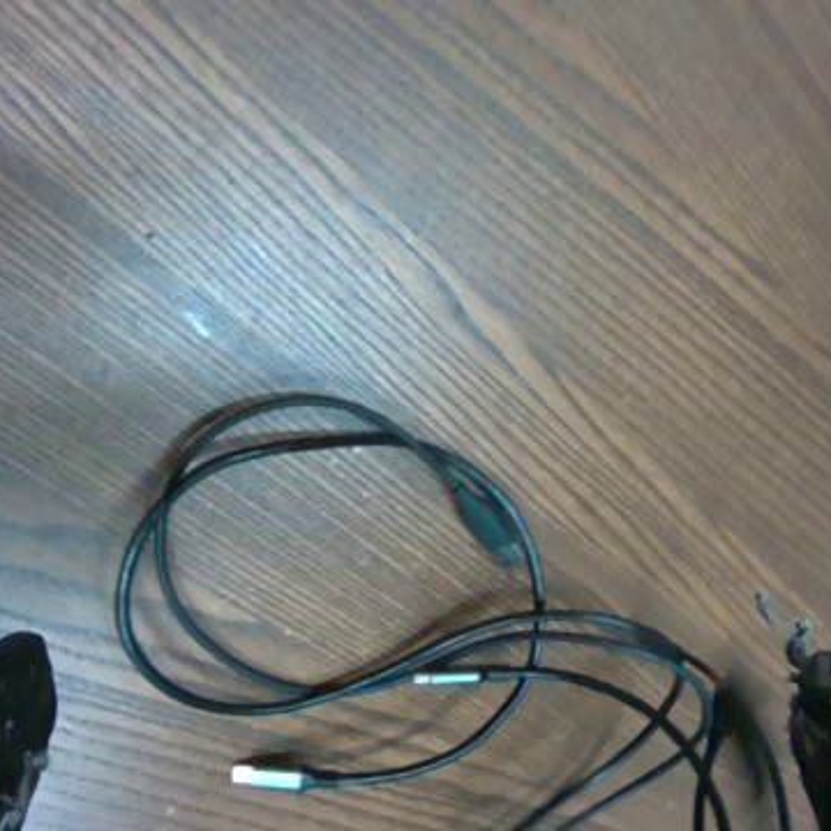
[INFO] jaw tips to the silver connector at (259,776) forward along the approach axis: 14.2 cm
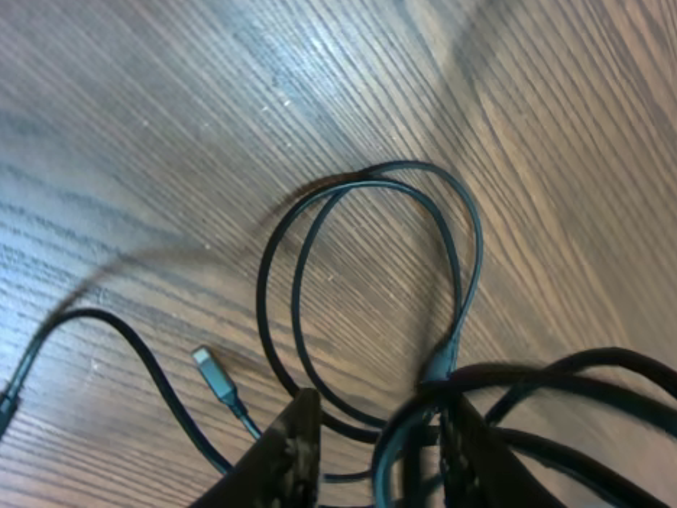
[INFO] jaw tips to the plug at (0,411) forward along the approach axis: 9.6 cm
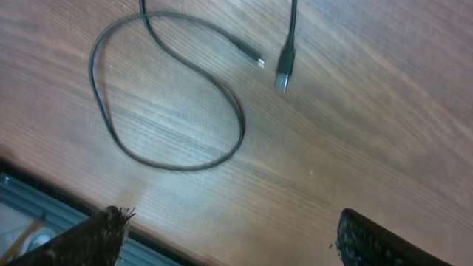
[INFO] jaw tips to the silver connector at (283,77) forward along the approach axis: 17.0 cm
